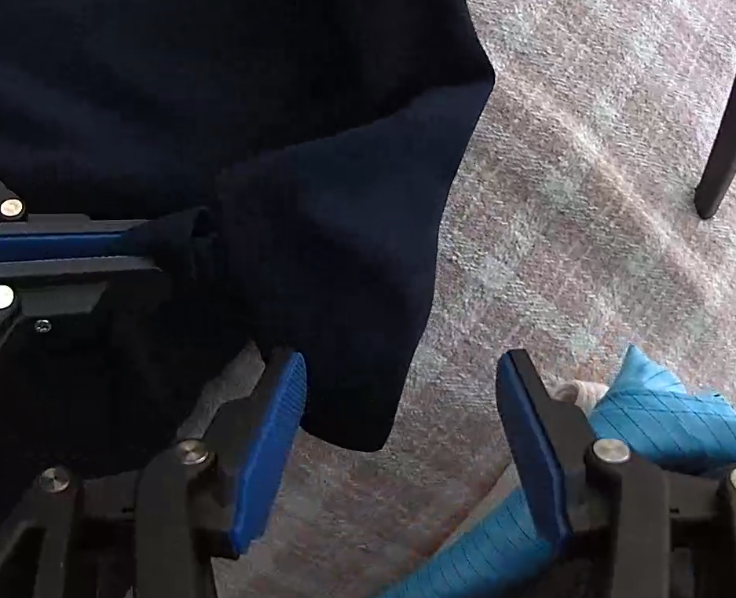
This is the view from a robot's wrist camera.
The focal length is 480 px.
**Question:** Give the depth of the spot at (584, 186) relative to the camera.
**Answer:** Estimated at 0.174m.

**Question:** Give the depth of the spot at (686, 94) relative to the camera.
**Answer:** Estimated at 0.169m.

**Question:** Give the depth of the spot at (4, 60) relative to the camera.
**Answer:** Estimated at 0.136m.

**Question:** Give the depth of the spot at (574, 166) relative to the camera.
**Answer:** Estimated at 0.173m.

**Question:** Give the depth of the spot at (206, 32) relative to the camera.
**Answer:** Estimated at 0.148m.

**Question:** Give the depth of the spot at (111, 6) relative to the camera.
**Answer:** Estimated at 0.140m.

